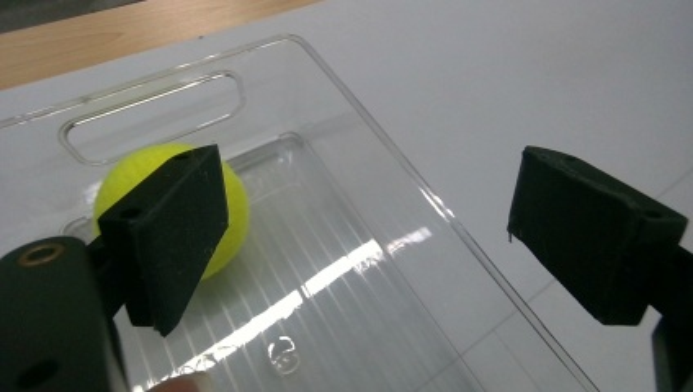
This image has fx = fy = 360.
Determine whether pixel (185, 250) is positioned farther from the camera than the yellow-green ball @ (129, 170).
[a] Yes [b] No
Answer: b
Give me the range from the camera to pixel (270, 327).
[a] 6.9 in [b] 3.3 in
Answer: a
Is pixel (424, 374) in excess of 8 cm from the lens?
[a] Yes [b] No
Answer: a
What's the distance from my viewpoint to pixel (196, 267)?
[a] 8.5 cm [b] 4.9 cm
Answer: a
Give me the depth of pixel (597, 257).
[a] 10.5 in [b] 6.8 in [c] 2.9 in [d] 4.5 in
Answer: c
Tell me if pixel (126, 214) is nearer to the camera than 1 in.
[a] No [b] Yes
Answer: a
